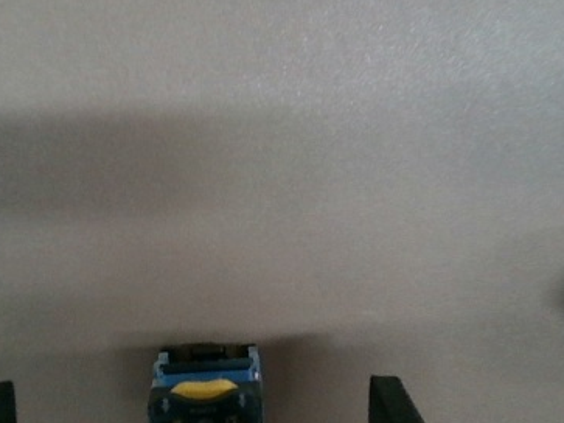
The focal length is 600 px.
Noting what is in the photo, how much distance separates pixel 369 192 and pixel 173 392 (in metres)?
0.08

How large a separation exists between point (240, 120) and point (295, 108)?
0.055ft

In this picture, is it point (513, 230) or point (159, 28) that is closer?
point (159, 28)

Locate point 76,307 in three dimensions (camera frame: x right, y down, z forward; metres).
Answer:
(-0.062, 0.029, 0.179)

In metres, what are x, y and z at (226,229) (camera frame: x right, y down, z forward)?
(-0.017, 0.005, 0.180)

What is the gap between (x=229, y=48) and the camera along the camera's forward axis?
0.17 m

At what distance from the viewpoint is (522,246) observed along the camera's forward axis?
0.19 metres

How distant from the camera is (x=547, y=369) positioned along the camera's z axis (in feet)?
0.66

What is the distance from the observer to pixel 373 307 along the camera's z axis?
0.19 metres

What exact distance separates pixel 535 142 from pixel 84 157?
0.14m

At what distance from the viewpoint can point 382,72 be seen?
17.7cm

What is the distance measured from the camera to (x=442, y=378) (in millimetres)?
197

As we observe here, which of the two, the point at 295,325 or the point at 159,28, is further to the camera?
the point at 295,325

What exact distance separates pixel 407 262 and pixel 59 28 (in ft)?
0.41

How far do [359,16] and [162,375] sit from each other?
0.12 meters

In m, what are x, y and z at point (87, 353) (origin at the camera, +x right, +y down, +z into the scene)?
(-0.059, 0.043, 0.182)

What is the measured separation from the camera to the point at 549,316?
0.646 ft

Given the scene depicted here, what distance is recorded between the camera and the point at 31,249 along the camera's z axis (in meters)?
0.17

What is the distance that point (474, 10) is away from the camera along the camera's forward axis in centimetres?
17.7
